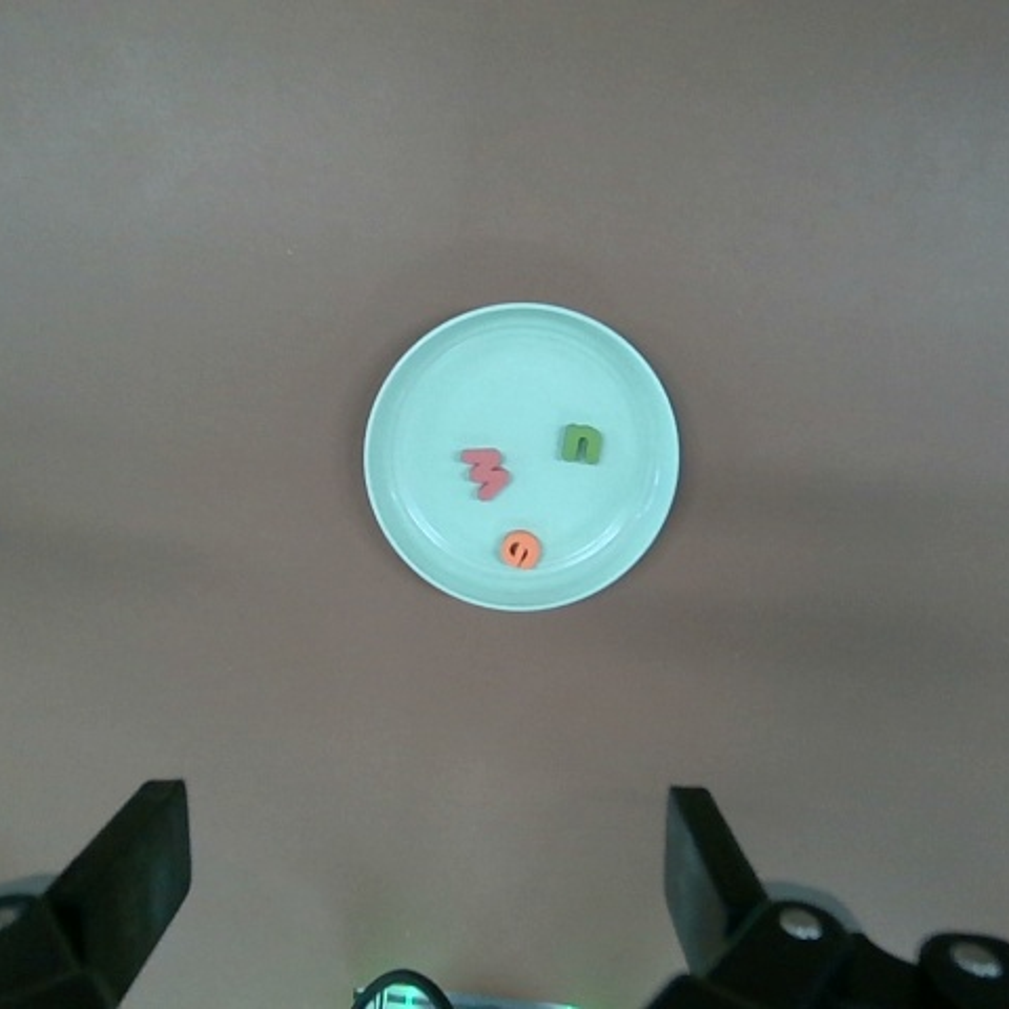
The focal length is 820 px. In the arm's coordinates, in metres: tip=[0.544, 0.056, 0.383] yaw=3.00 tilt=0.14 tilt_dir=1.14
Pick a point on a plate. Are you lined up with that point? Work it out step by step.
Plate: pixel (528, 383)
Spot straight below the gripper: (489, 455)
Gap right in the image: about 0.026 m
Gap up in the image: about 0.046 m
Image right, in the arm's axes = (cos(yaw), sin(yaw)) = (cos(3.00), sin(3.00)) = (-0.990, 0.141)
Image up, in the arm's axes = (-sin(yaw), cos(yaw)) = (-0.141, -0.990)
Move = gap right * image right + gap up * image up = 0.026 * (-0.990, 0.141) + 0.046 * (-0.141, -0.990) = (-0.032, -0.042) m
Goal = tip + move = (0.544, 0.056) + (-0.032, -0.042) = (0.512, 0.014) m
Length of the move = sqrt((-0.032)^2 + (-0.042)^2) = 0.053 m
Lined up (within 0.02 m)? 0.053 >= 0.02, so no
